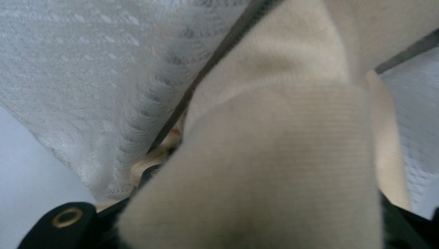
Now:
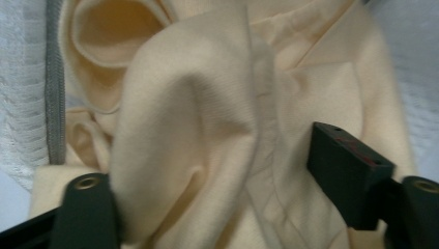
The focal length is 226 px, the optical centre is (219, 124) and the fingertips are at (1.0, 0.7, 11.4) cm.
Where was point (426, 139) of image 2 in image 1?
[418, 185]
